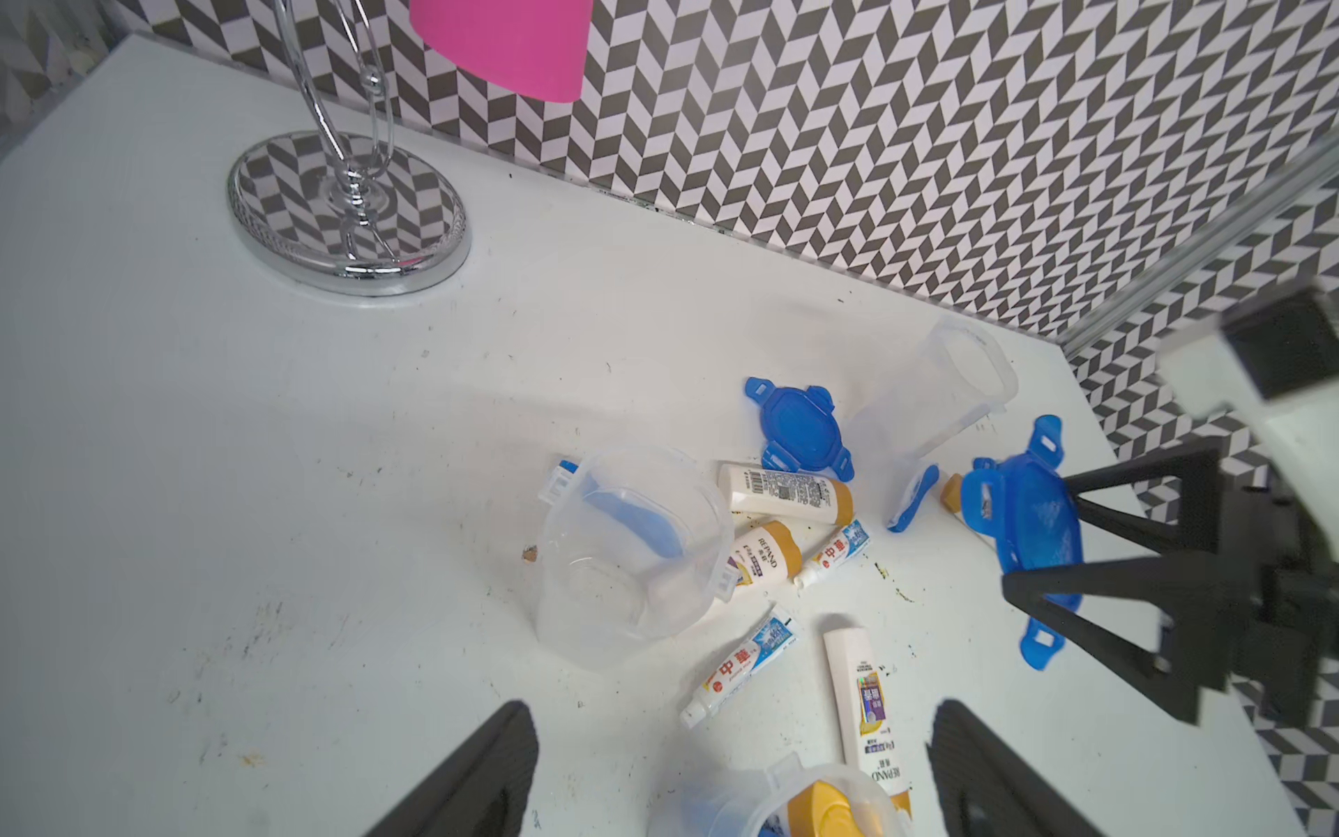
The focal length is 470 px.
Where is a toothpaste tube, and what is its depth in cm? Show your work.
Location: (769, 640)
Opposite edges: (686, 728), (791, 616)
Apparent size = sqrt((791 - 686)^2 + (728 - 616)^2) = 154 px
True size ≈ 10.6 cm
Depth = focal length * true size / apparent size = 470 * 10.6 / 154 = 32.4 cm
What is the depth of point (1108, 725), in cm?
44.1
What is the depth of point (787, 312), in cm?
53.2
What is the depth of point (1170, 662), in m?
0.19
